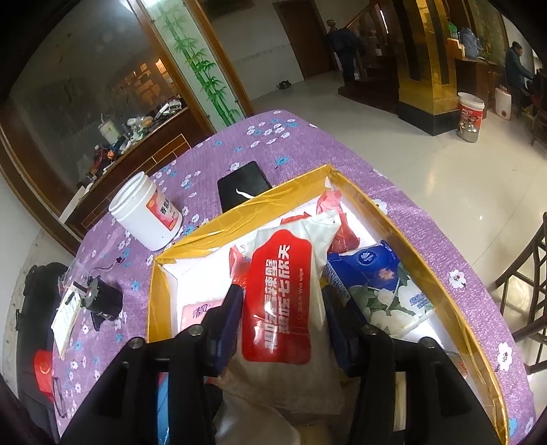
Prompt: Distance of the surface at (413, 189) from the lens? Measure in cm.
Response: 111.0

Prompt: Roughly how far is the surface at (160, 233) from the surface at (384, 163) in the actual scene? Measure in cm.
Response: 150.9

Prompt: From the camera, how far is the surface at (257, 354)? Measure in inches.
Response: 3.6

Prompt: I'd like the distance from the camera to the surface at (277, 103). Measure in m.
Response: 3.089

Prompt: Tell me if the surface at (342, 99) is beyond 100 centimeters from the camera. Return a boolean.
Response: true

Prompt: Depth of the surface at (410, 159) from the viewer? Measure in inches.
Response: 50.1

